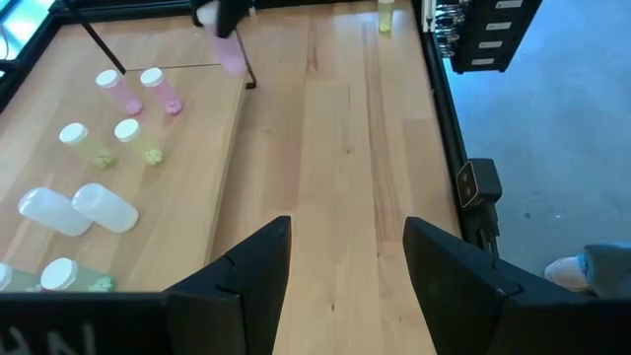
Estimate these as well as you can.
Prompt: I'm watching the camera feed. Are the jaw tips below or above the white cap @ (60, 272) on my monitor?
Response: Above

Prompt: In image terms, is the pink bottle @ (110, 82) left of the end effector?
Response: Yes

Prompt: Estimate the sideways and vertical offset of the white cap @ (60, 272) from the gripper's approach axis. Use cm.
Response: 23.3 centimetres left and 11.3 centimetres down

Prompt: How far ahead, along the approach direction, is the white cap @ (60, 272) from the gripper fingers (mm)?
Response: 131 millimetres

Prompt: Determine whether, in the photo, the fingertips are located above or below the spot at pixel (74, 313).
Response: Above

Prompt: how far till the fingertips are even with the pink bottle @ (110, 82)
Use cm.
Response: 31.6 centimetres

